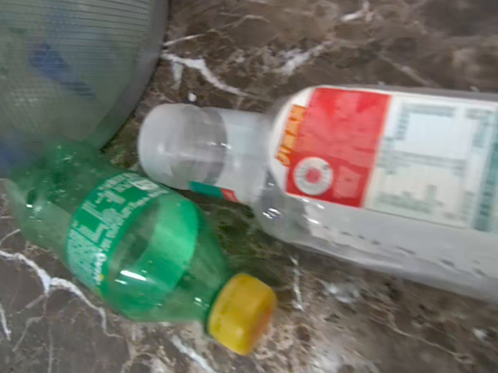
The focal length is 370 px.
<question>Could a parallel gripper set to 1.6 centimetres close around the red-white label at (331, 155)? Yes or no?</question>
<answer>No.</answer>
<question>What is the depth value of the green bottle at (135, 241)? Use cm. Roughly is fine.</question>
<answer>16 centimetres.</answer>
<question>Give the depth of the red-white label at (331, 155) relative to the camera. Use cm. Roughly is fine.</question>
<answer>13 centimetres.</answer>
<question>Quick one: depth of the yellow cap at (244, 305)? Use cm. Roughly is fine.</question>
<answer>15 centimetres.</answer>
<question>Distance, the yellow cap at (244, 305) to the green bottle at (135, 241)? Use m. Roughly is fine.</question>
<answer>0.05 metres.</answer>
